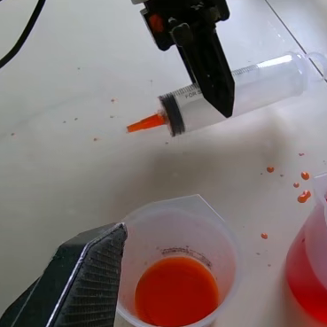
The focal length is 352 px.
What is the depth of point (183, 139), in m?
0.331
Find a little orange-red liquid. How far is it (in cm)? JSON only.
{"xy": [175, 290], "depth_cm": 25.3}
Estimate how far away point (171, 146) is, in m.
0.327
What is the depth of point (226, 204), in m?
0.304
